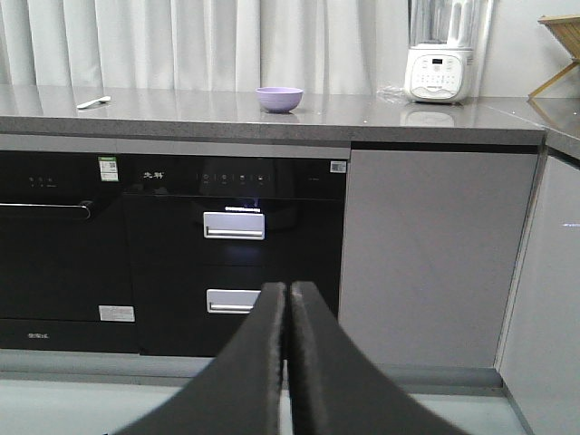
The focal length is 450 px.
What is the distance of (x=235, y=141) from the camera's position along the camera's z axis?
43.81 inches

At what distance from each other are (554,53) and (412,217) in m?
0.955

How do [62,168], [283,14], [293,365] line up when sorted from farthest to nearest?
[283,14]
[62,168]
[293,365]

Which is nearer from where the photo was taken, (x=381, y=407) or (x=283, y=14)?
(x=381, y=407)

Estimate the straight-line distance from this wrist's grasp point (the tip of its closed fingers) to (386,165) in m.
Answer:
0.996

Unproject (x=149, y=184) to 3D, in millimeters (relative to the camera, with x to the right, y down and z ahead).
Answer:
(-362, -50, 1165)

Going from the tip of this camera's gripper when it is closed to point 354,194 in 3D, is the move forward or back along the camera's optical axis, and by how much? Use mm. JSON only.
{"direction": "forward", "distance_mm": 999}

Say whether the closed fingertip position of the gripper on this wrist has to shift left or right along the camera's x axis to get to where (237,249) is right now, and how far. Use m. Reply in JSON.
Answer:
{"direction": "left", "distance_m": 0.142}

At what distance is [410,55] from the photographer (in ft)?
4.702

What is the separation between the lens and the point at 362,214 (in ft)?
3.737

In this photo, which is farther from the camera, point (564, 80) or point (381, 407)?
point (564, 80)

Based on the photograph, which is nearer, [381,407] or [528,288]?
[381,407]

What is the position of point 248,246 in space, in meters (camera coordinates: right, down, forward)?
(-0.112, 0.118, 1.222)

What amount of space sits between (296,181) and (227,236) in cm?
24.7

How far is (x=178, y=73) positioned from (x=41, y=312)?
92.2 cm

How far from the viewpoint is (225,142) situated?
111.5 cm

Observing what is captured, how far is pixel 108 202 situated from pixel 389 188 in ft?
2.378

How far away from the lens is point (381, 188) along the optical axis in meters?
1.109

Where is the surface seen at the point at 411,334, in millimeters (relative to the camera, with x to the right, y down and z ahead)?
(352, 380, 1307)

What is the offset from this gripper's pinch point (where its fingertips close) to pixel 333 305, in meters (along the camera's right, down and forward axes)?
(0.122, 0.261, 1.158)

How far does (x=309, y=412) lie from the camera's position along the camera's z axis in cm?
6.9

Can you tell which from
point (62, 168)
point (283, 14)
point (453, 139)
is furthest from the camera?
point (283, 14)

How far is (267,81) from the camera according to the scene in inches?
66.18

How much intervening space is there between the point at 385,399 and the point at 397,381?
4.690ft

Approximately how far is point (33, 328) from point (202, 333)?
0.502m

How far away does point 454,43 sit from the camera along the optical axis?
54.27 inches

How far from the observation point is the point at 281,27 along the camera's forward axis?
162.5 centimetres
